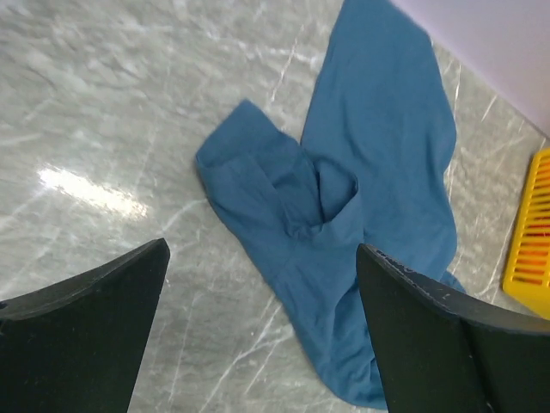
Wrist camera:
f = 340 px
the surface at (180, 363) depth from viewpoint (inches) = 12.1
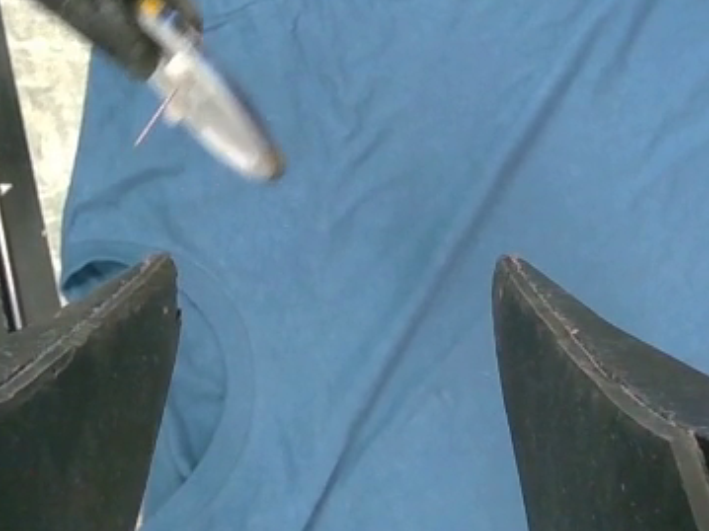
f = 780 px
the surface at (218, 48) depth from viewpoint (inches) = 20.2
